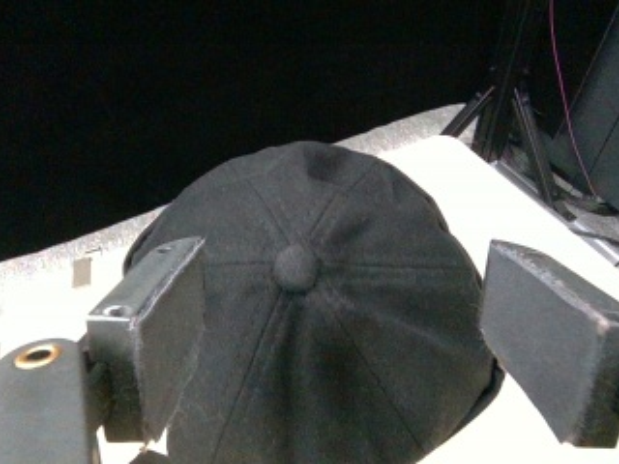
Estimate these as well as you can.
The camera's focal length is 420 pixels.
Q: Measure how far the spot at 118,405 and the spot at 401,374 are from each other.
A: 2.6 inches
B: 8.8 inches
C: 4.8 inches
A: C
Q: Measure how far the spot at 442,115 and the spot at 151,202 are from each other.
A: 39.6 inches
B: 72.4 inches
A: A
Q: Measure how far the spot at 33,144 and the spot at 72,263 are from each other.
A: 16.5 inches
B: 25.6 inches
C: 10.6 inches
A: B
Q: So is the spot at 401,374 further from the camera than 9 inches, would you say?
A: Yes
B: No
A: B
